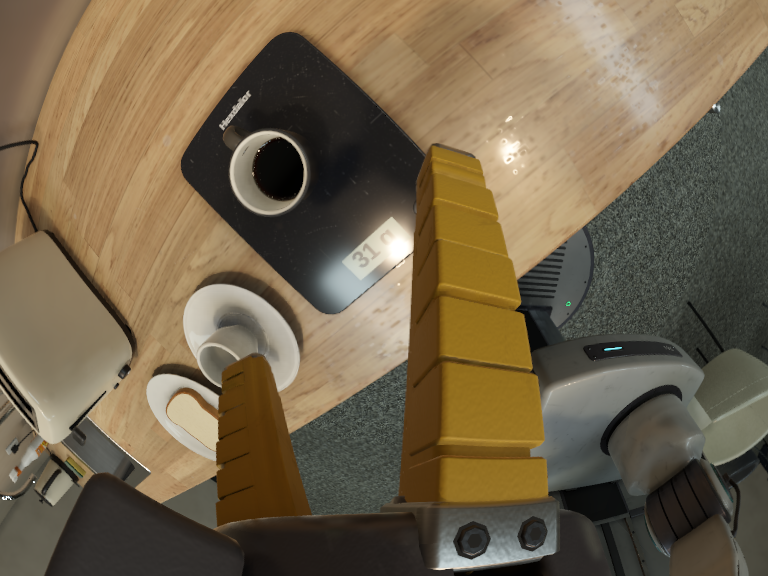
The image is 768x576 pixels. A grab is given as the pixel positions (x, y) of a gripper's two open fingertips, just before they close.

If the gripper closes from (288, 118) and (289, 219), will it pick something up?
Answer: Yes

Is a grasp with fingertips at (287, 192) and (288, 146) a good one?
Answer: No

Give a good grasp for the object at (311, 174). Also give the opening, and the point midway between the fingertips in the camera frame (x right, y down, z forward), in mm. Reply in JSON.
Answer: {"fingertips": [[274, 117], [296, 220]], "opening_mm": 83, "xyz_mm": [-75, -90, 230]}

